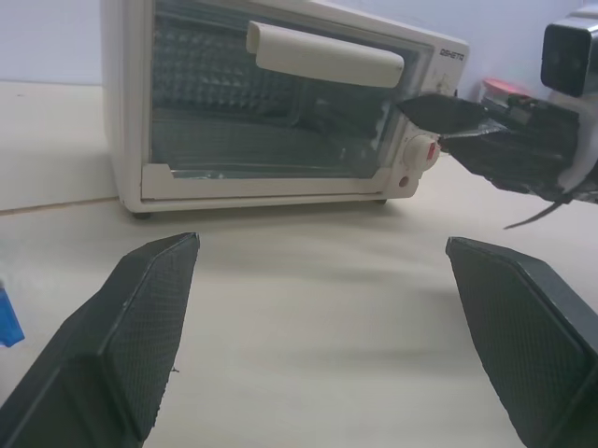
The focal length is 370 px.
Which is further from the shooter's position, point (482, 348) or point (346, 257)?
point (346, 257)

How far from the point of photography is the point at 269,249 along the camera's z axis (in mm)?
294

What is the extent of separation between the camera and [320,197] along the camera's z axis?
0.350 metres

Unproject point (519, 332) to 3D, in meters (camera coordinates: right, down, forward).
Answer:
(0.043, 0.021, 0.071)

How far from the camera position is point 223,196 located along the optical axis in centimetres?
29.7

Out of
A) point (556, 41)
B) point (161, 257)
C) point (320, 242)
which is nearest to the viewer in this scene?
point (161, 257)

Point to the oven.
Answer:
(271, 121)

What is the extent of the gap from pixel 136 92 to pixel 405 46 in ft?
0.713

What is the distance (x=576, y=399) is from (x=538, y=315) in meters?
0.014

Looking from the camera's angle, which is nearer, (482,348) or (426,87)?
(482,348)

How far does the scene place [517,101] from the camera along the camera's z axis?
9.97 inches

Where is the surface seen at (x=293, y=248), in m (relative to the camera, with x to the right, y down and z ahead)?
(-0.004, 0.019, 0.304)

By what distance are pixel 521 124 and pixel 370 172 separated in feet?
0.469

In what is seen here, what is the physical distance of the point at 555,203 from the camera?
0.854 feet

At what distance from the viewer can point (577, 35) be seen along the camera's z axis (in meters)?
0.218

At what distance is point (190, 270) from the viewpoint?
9.5 cm

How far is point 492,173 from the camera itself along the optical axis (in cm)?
25.8
